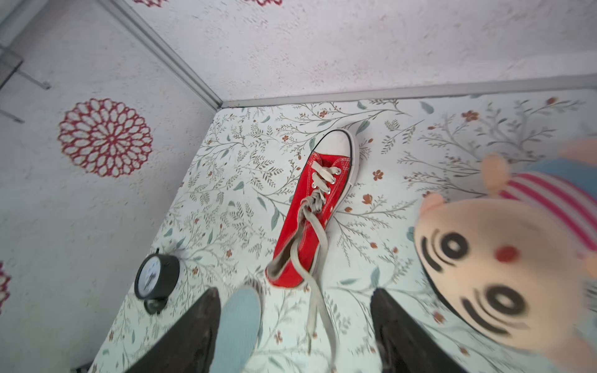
Out of pixel <202, 130> and pixel <63, 303>, the one further from the camera is pixel <202, 130>.
Pixel <346, 110> has a depth from the camera of 412 millimeters.
Measured from the camera, the closer of pixel <90, 40> and pixel <456, 29> is pixel <456, 29>.
Pixel <78, 316> lies at roughly 495 millimeters from the camera.
Seen from the camera, pixel <226, 202> lies at a depth of 469 millimeters.
